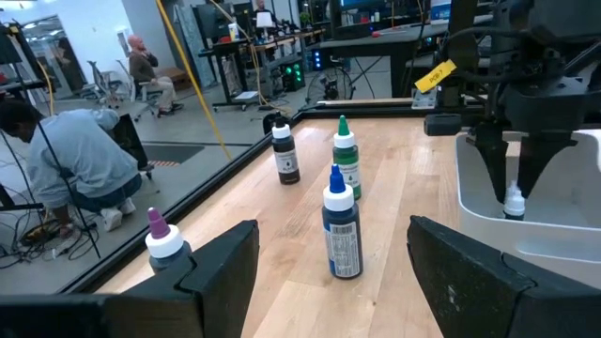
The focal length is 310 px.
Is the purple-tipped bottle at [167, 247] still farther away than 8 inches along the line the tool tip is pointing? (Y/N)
N
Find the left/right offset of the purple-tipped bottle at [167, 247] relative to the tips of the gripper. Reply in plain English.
The horizontal offset in the image from the tool tip to the purple-tipped bottle at [167, 247] is 4.8 inches to the left.
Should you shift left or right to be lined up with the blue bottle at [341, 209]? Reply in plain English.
Measured against the claw, the blue bottle at [341, 209] lies right.
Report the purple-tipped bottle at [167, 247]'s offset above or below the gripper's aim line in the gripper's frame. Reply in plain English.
For the arm to point straight at the purple-tipped bottle at [167, 247], its up/down shift in the gripper's own frame is 3.5 inches down.
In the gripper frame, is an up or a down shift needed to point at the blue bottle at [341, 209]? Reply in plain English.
In gripper coordinates, the vertical direction toward the blue bottle at [341, 209] is down.
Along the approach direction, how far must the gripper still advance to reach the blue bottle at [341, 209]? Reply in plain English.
Ignoring sideways offset, the blue bottle at [341, 209] is ahead of the fingertips along the gripper's pointing direction by 5.8 inches.
